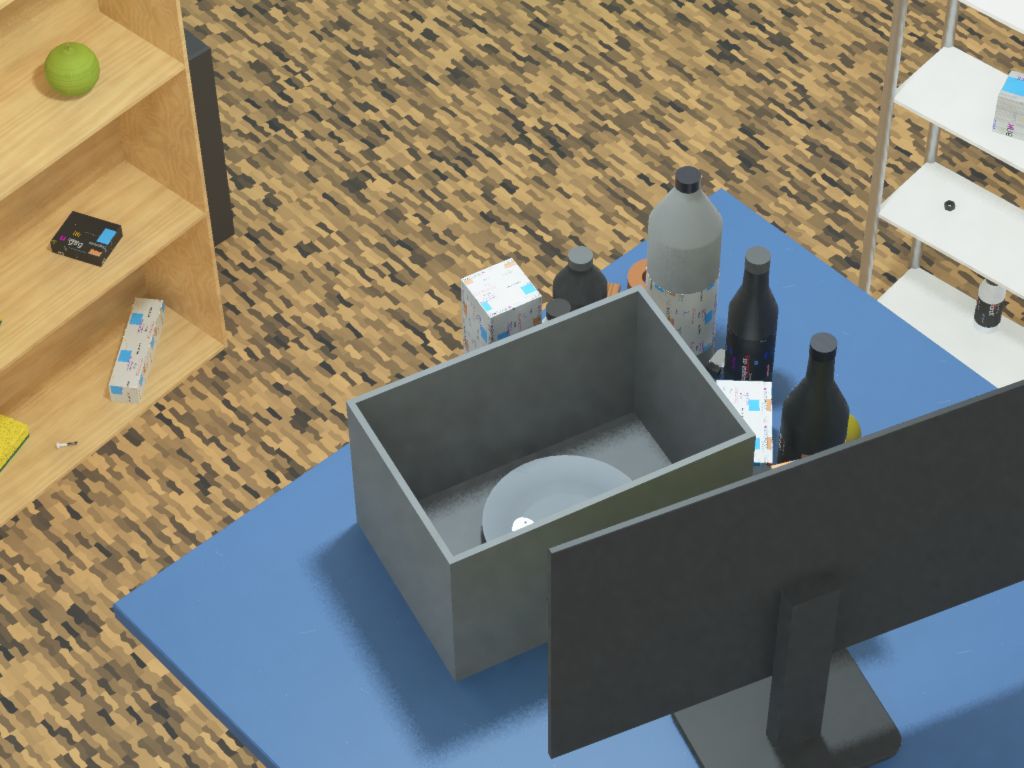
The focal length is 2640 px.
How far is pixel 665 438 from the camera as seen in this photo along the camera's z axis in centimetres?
316.5

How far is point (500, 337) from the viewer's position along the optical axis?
310.2cm

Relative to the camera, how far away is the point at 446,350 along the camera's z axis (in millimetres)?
4356

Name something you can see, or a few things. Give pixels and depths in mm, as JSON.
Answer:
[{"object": "bottle", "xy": [686, 261], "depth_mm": 3110}]

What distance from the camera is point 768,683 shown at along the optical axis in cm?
295.8

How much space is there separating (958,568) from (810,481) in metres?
0.32

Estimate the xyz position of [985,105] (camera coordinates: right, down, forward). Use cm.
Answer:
(71.7, -42.2, 399.4)

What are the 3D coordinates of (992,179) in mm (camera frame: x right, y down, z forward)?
(839, -357, 4604)

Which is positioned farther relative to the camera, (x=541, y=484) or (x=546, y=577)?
(x=541, y=484)

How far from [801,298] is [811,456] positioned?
0.81 meters

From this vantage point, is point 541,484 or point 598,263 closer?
point 541,484

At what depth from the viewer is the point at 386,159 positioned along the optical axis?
465.4cm

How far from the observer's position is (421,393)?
3.00 meters

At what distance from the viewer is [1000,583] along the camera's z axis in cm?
289.4

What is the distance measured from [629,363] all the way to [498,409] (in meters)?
0.18

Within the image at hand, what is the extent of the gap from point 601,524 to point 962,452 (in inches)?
17.00

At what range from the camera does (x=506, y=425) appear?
3.12 meters

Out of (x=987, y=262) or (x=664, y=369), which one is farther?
(x=987, y=262)
